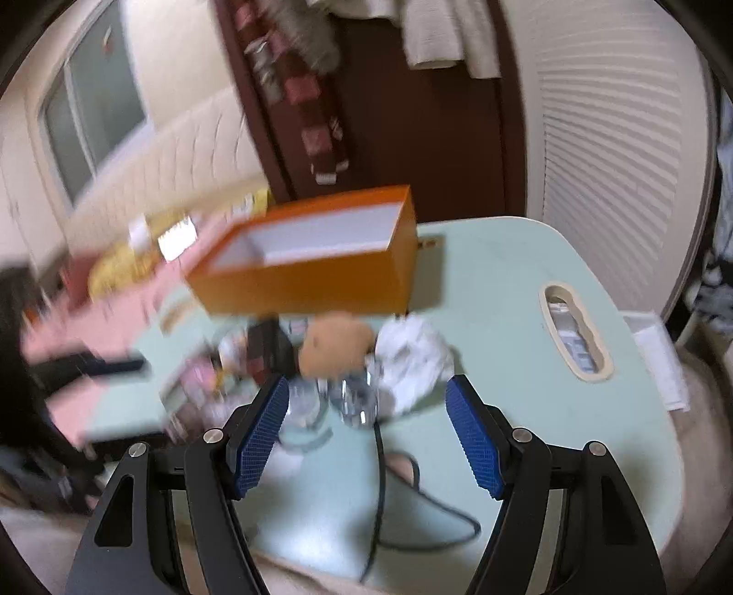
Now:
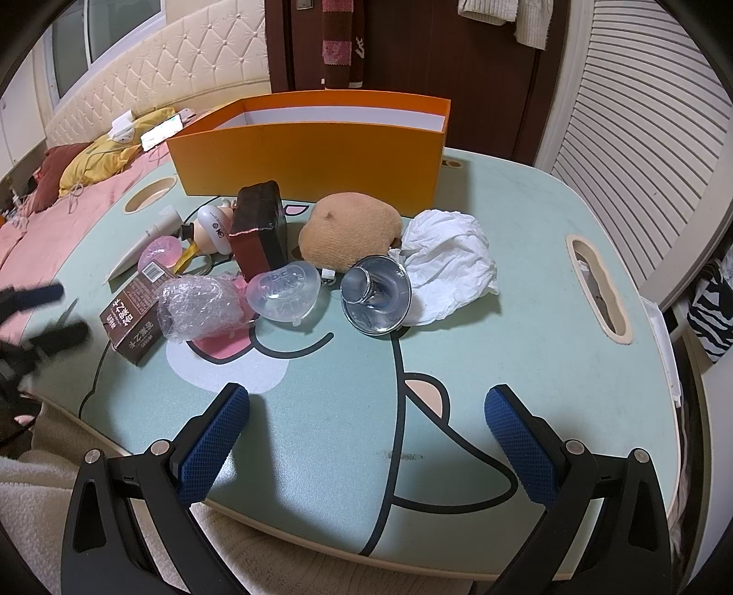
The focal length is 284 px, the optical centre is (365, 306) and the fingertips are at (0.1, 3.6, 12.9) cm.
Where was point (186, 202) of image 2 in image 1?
[210, 324]
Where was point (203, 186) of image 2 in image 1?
[221, 310]
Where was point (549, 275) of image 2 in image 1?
[518, 337]
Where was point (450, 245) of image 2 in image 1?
[407, 350]
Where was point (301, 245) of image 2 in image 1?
[299, 365]
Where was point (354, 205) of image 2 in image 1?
[332, 332]
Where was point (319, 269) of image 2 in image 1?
[316, 381]
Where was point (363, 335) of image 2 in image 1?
[352, 429]
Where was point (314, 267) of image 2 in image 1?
[312, 380]
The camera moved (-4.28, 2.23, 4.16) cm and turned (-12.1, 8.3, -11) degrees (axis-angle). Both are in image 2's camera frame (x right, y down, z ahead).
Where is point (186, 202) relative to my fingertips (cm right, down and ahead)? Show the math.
Same point in image 1: (210, 324)
Lens distortion: too large to triangulate
Depth ≈ 22.3 cm
Right of the camera ≈ -17.5 cm
Down from the camera ≈ -10.2 cm
From the fingertips = (right, down, depth) - fingertips = (-17.5, -10.2, 22.3) - (0.1, 3.6, 12.9) = (-17.6, -13.8, 9.4) cm
Between the fingers? no
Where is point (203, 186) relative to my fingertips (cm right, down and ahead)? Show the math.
Same point in image 1: (221, 310)
Lens distortion: too large to triangulate
Depth ≈ 21.2 cm
Right of the camera ≈ -14.9 cm
Down from the camera ≈ -11.0 cm
From the fingertips = (right, down, depth) - fingertips = (-14.9, -11.0, 21.2) - (0.1, 3.6, 12.9) = (-15.0, -14.6, 8.3) cm
Between the fingers? no
